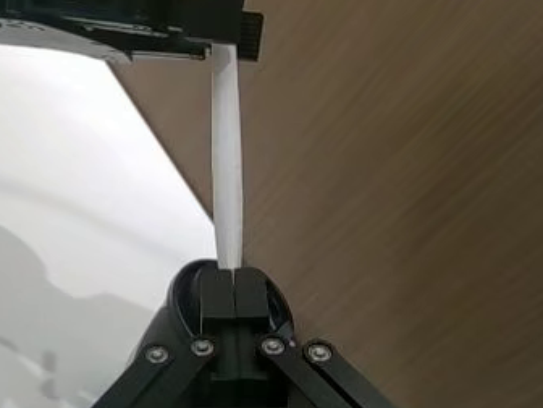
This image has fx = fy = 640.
the point at (324,290) z-depth: 57.3 centimetres
dist the point at (50,365) to the point at (155,143): 30.2 centimetres
the point at (522,29) depth from viewpoint: 45.5 centimetres
dist the point at (138,222) to the point at (522,29): 34.2 centimetres
